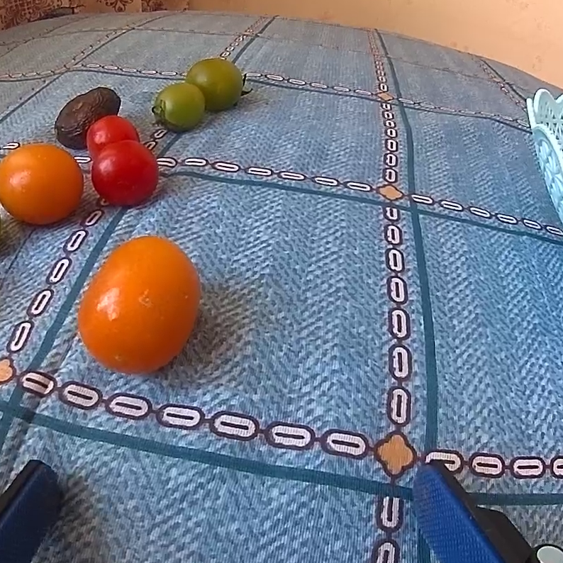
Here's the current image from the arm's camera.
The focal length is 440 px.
Query: How far should the jaws open to grab the smooth orange fruit seen at column 140, row 303? Roughly is fine. Spell it out.
Result: Three centimetres.
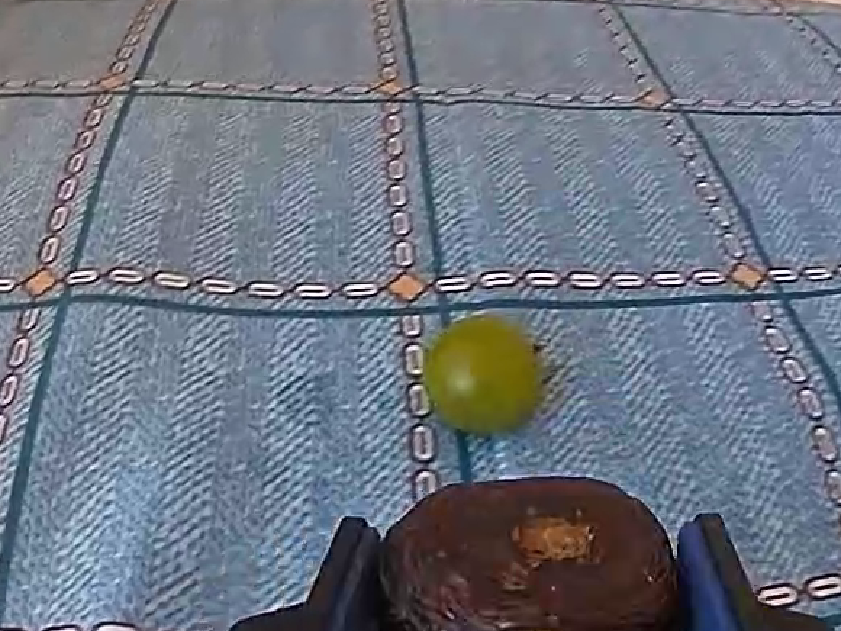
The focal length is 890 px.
Query: How far should the jaws open to grab the green fruit seen at column 479, row 366? Roughly is fine. Spell it out.
Result: Three centimetres.
